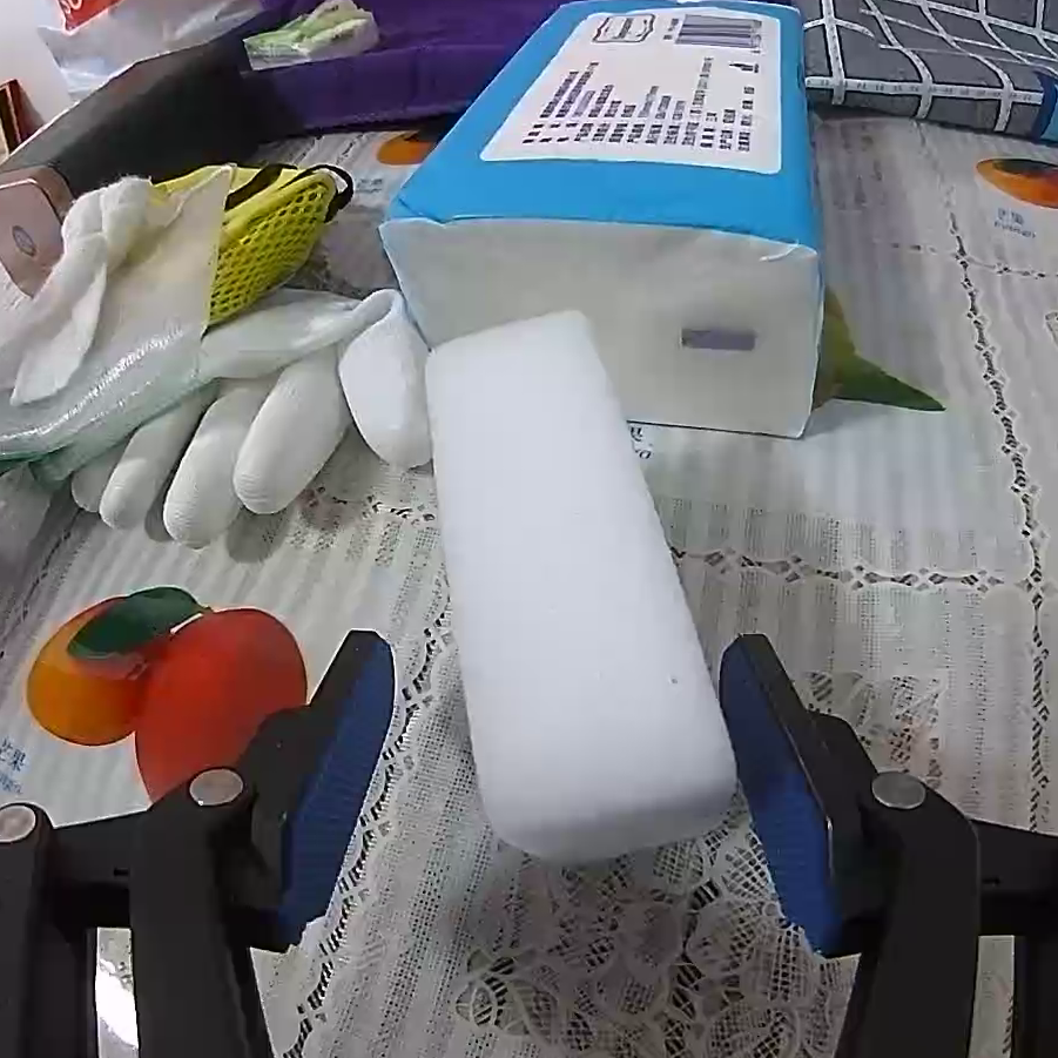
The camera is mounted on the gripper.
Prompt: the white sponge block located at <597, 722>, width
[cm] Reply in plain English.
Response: About 3.3 centimeters.

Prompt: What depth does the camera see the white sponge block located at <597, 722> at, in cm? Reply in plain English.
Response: The white sponge block located at <597, 722> sits about 9.1 centimeters away.

